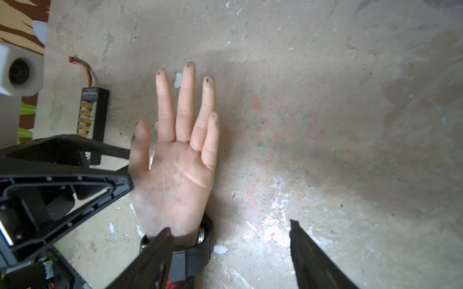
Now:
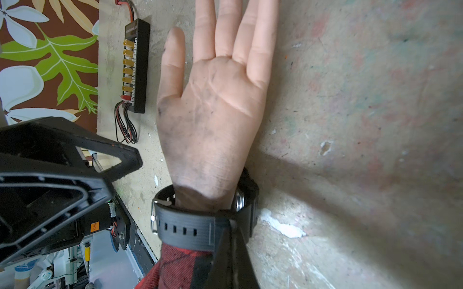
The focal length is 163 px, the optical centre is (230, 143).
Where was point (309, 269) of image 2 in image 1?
[232, 272]
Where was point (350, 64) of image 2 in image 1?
[241, 152]
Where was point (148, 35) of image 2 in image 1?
[106, 99]
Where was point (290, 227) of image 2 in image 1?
[220, 247]
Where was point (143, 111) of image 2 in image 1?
[99, 163]
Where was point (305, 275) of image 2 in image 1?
[230, 277]
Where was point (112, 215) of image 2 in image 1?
[48, 276]
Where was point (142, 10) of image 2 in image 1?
[101, 77]
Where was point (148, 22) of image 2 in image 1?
[108, 89]
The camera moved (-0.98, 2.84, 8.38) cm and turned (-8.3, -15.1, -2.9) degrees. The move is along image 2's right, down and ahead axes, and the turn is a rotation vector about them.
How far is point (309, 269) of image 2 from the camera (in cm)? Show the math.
Match in image 1: (232, 272)
Lens distortion: small, but non-square pixels can throw off triangulation
Estimated depth ~ 11.7 cm
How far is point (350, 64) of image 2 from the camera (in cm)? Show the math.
Match in image 1: (241, 152)
Lens distortion: small, but non-square pixels can throw off triangulation
Estimated depth ~ 9.7 cm
